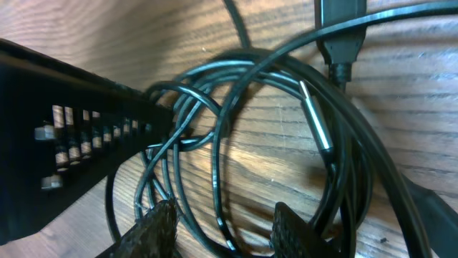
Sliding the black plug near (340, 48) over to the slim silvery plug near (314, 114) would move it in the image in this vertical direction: down.
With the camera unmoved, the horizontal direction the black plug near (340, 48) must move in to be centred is left.
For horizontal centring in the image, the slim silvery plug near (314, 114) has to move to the left.
